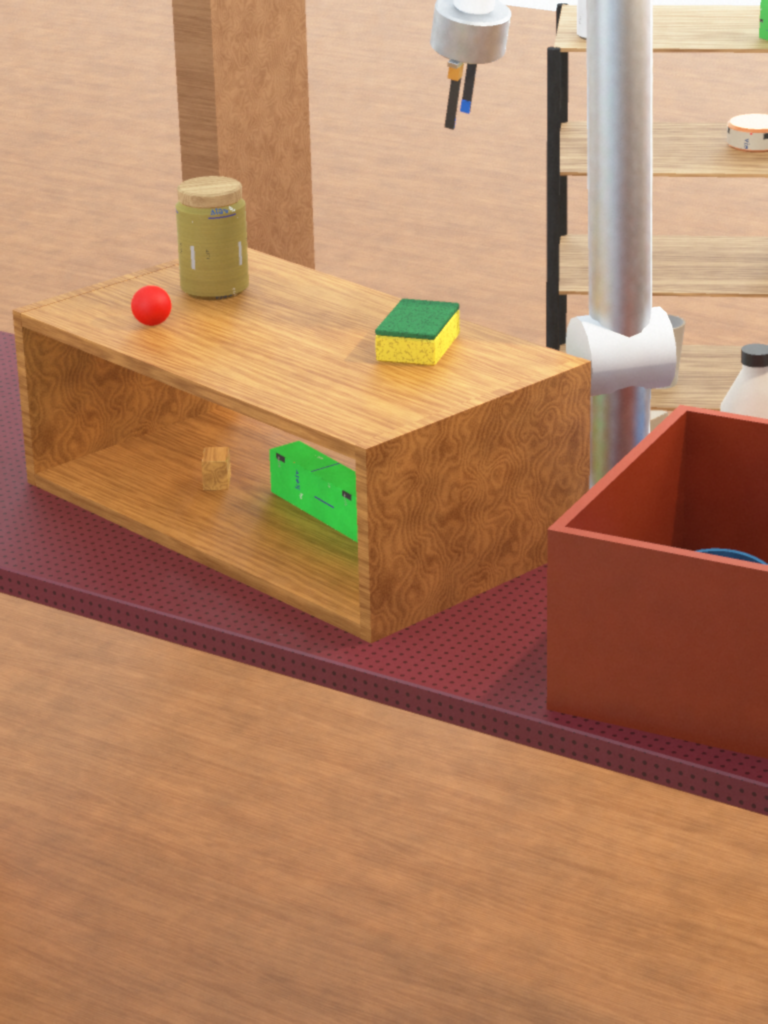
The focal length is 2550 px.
Depth estimate for the jar at column 212, row 238, please. Estimated at 2.55m.
Order the ball at column 151, row 305 and the surface at column 499, row 61 by distance to the camera: which is closest? The ball at column 151, row 305 is the nearer one.
distance from the ball at column 151, row 305 to the jar at column 212, row 238? Around 0.11m.
Estimate the distance between the camera and the block at column 216, row 468. Somewhere near 2.57m.
Please report the distance between the lens and the sponge at column 417, row 332. Its depth is about 2.39m.
For my depth test, please say which of the surface at column 661, row 637 and the surface at column 46, row 416 is the farther object. The surface at column 46, row 416, by depth.
camera to the surface at column 747, row 449 distance pls Somewhere near 2.32m.
Is the camera more than 5m away from the surface at column 306, row 535? Return a boolean. false
